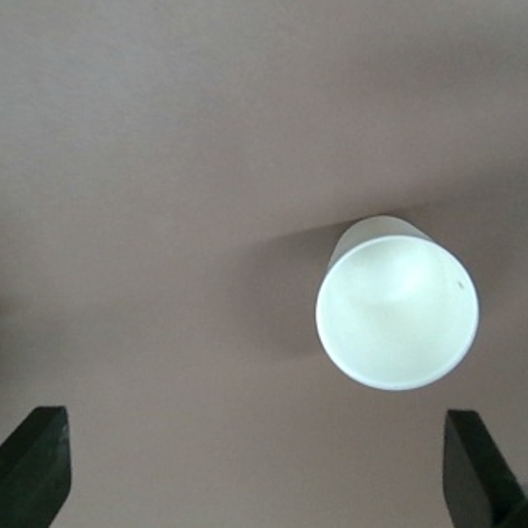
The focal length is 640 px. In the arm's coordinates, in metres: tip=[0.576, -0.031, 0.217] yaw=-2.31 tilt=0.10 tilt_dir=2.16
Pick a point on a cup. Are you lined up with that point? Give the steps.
Cup: pixel (398, 298)
Going straight down, the gripper lands at: (287, 239)
Error right in the image ≈ 0.066 m
Error up in the image ≈ -0.037 m
Image right, in the arm's axes = (cos(yaw), sin(yaw)) = (cos(-2.31), sin(-2.31)) = (-0.674, -0.739)
Image up, in the arm's axes = (-sin(yaw), cos(yaw)) = (0.739, -0.674)
Move = error right × image right + error up × image up = 0.066 × (-0.674, -0.739) + (-0.037) × (0.739, -0.674) = (-0.072, -0.024) m
Target = tip + move = (0.576, -0.031) + (-0.072, -0.024) = (0.504, -0.055) m
Length of the move = √((-0.072)² + (-0.024)²) = 0.076 m
Lined up (within 0.02 m)? 0.076 ≥ 0.02, so no
